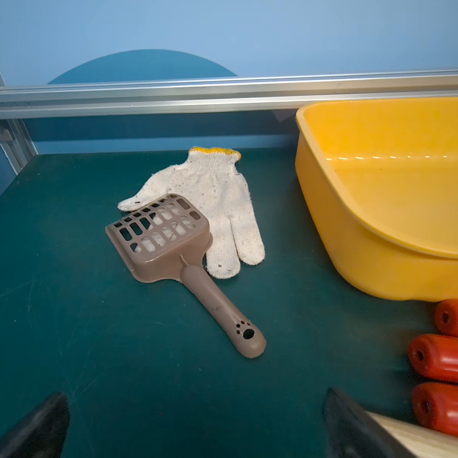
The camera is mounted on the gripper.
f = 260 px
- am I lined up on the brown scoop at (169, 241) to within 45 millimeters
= Yes.
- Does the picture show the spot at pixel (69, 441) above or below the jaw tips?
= Below.
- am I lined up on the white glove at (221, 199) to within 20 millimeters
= No.
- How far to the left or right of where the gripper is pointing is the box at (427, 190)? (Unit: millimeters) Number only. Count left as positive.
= -265
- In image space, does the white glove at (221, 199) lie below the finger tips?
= No.
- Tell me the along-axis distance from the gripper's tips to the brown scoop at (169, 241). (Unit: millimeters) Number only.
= 135
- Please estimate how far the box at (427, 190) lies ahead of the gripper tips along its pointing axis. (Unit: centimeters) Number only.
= 22.5
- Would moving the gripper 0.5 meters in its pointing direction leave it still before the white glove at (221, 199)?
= No.
